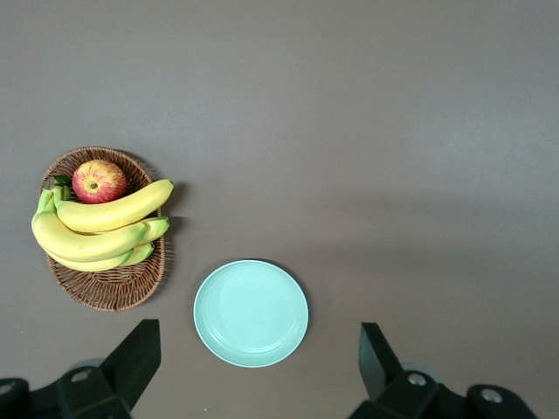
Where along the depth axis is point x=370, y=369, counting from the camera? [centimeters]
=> 13.2
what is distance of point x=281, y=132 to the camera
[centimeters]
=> 55.6
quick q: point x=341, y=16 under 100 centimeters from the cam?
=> Yes
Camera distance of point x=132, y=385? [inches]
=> 4.9
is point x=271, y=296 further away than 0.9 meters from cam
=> No
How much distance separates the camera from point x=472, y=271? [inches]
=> 22.9
